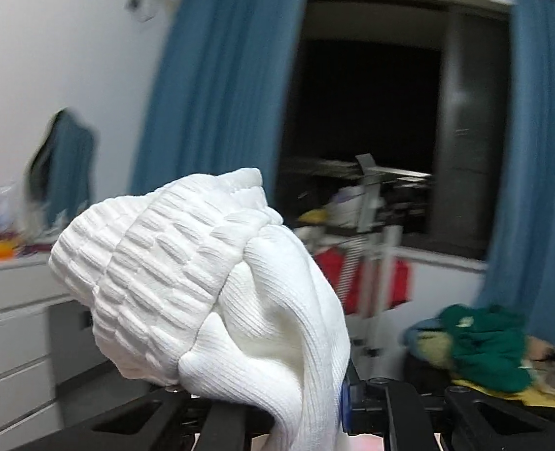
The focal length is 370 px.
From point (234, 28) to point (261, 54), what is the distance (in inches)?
10.59

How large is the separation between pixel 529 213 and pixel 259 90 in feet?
4.677

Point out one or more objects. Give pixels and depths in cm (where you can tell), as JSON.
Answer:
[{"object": "white ribbed knit garment", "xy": [216, 288]}, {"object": "green garment", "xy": [487, 342], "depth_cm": 114.3}]

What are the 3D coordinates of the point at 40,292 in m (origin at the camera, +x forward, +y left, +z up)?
(1.067, 0.828, -0.195)

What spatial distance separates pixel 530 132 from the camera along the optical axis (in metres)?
1.342

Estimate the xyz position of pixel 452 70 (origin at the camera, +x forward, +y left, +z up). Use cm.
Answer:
(167.0, -88.5, 85.5)

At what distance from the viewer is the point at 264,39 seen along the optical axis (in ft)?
5.907

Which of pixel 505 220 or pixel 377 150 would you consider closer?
pixel 505 220

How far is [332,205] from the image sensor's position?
89.31 inches

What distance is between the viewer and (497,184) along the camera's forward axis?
1614 mm

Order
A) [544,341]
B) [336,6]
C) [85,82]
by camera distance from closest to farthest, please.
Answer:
1. [544,341]
2. [85,82]
3. [336,6]

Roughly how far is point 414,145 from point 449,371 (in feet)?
3.839

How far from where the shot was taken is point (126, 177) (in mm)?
1991

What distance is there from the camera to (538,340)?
127.6 cm

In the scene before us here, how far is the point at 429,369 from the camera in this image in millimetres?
1242

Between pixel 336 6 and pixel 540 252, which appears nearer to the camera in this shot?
pixel 540 252

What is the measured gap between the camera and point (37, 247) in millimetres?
1121

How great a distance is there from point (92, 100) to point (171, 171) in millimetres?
601
